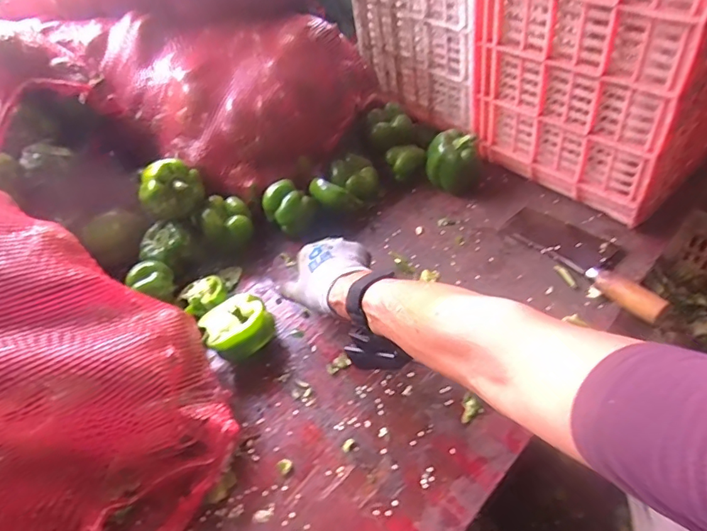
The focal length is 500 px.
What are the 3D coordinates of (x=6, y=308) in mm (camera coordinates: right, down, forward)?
(-308, 38, 462)

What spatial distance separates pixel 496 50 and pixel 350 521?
0.630 meters

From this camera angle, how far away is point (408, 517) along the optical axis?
48.2 centimetres

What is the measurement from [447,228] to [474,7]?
1.034 feet

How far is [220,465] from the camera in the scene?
0.526m

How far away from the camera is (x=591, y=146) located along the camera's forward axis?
26.43 inches

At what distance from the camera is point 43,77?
0.731 meters

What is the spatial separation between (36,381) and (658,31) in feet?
2.406

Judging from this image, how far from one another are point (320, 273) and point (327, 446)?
18.9 centimetres

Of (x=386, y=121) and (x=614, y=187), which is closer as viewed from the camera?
(x=614, y=187)

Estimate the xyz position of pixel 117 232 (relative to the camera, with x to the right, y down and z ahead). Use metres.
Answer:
(-0.346, -0.049, 0.754)

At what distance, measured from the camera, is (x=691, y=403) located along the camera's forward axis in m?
0.240

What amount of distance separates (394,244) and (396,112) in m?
0.229

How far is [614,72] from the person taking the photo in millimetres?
611

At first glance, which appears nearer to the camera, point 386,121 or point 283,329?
point 283,329

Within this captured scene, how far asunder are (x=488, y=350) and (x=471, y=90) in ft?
1.841

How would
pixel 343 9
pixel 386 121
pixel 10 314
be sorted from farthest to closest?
1. pixel 343 9
2. pixel 386 121
3. pixel 10 314

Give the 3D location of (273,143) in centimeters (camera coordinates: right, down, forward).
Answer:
(-12.1, -18.7, 77.1)

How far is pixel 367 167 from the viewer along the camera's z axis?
808mm

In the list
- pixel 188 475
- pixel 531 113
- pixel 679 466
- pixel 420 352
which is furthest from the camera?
pixel 531 113

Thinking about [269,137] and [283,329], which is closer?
[283,329]

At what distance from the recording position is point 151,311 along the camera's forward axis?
555 mm

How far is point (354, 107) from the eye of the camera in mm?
819
